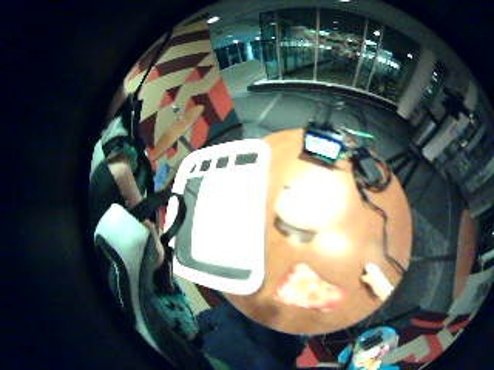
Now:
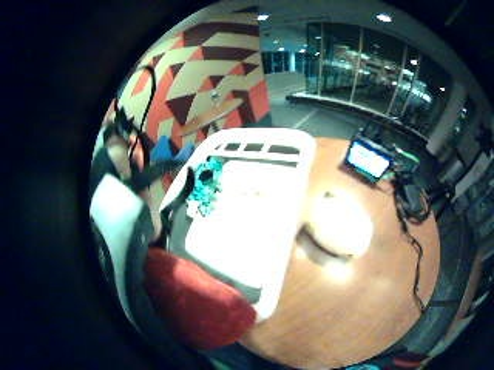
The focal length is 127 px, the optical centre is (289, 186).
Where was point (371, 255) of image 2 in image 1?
[336, 226]
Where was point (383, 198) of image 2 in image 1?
[343, 175]
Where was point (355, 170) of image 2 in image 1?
[314, 156]
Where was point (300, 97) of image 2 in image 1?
[262, 85]
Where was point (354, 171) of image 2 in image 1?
[312, 158]
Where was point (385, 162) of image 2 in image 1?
[336, 146]
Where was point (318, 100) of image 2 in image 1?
[281, 84]
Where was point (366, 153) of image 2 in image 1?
[319, 141]
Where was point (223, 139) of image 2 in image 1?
[195, 160]
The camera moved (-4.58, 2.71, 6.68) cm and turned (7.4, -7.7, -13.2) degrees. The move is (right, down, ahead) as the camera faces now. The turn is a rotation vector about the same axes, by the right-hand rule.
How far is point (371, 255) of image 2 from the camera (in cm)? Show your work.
Same point in image 1: (336, 226)
Lens distortion: too large to triangulate
Depth ≈ 21.7 cm
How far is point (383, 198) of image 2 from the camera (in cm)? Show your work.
Same point in image 1: (343, 175)
Lens distortion: too large to triangulate
Depth ≈ 29.2 cm
